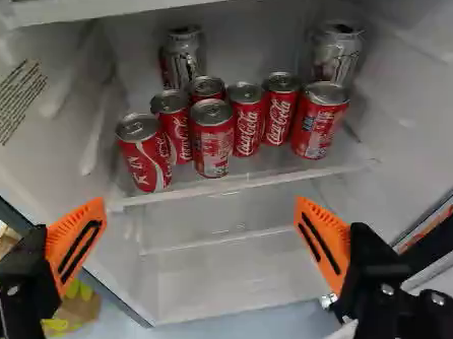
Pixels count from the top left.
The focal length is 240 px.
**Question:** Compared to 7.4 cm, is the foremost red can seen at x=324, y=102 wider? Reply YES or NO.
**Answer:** NO

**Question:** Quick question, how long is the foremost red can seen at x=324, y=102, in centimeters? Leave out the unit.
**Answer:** 10.8

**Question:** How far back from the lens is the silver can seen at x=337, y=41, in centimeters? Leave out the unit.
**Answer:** 31.2

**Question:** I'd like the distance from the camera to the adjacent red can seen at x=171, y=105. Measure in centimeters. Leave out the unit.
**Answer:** 32.0

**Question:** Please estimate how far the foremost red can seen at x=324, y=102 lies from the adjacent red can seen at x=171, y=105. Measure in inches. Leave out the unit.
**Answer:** 7.6

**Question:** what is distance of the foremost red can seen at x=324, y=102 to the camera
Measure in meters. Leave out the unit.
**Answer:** 0.299

